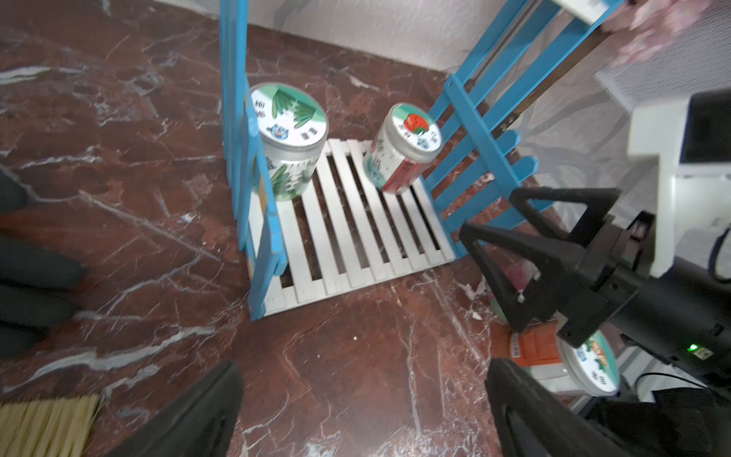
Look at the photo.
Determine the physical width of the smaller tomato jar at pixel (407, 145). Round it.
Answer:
8 centimeters.
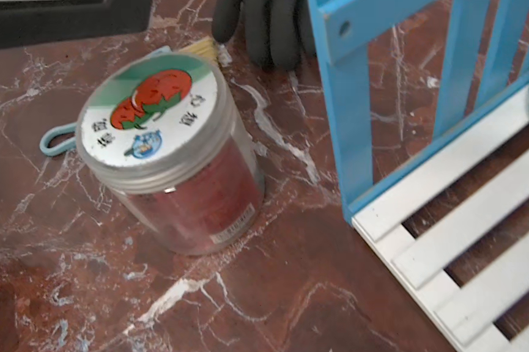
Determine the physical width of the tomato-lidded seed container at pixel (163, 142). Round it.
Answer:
7 centimeters.
